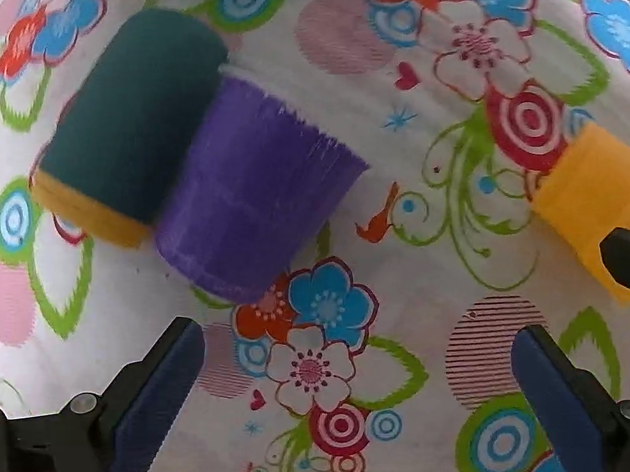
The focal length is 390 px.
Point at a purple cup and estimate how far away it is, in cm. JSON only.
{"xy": [261, 182], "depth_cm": 12.9}
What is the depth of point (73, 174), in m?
0.132
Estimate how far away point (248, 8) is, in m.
0.212
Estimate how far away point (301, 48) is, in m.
0.207
